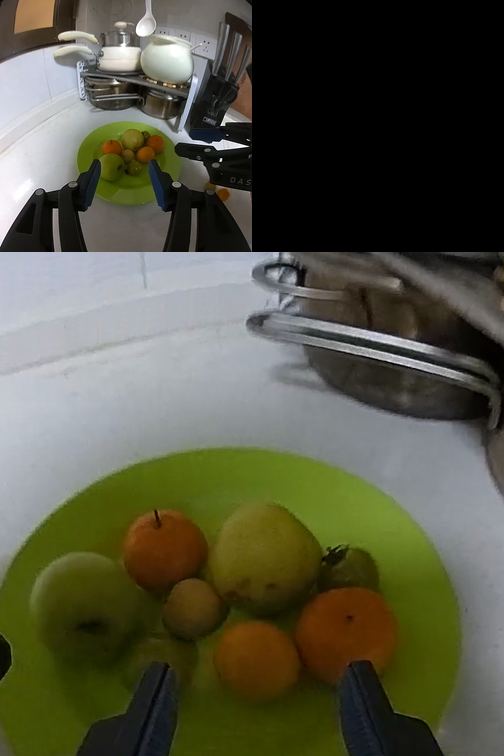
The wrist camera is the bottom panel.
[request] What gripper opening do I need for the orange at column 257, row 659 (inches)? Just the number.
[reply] 1.3
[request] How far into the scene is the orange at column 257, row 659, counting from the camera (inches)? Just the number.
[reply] 7.8
